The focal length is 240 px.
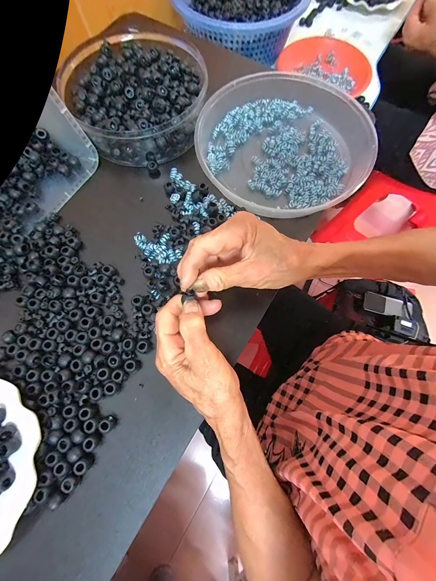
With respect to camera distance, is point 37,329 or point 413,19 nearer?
point 37,329

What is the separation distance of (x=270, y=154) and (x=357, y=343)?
32.1 cm

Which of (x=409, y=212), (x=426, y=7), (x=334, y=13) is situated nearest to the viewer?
(x=426, y=7)

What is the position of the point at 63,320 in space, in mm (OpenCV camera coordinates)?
(-176, 34, 273)

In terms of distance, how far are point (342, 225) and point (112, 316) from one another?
3.007ft

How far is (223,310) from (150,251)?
12.3cm

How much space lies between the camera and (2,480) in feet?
0.715

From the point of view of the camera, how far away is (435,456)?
0.159 meters

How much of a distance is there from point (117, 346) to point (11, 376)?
0.111 metres

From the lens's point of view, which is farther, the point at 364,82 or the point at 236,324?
the point at 364,82

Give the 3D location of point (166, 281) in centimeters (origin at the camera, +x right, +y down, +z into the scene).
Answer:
(-6.3, -1.0, 29.1)

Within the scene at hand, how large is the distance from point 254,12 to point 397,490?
0.746 meters

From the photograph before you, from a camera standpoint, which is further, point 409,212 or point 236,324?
point 409,212

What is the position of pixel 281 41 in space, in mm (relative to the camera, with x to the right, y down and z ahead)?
(136, -529, 509)

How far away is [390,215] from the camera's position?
118.3 centimetres

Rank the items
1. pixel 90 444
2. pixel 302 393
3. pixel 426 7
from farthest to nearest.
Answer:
pixel 426 7 > pixel 302 393 > pixel 90 444

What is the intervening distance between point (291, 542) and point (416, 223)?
4.560 ft

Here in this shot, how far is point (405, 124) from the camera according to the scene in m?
0.585

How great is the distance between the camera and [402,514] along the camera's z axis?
155 millimetres

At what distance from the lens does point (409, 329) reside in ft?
2.031

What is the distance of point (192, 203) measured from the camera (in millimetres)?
319

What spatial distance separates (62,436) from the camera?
0.777ft

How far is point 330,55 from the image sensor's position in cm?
53.3
